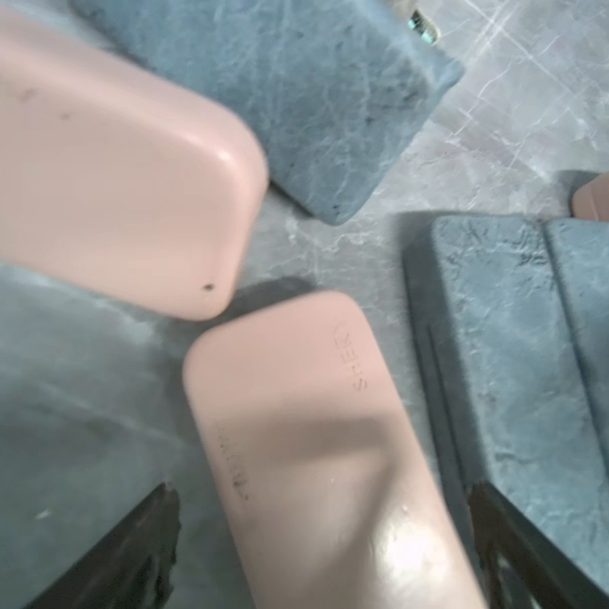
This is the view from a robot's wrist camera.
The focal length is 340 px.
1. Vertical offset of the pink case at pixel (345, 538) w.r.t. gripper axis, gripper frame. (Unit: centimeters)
Nudge it 1.4 centimetres down.
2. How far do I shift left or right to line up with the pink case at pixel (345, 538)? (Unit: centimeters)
Roughly 0.4 centimetres to the right for the pink case at pixel (345, 538).
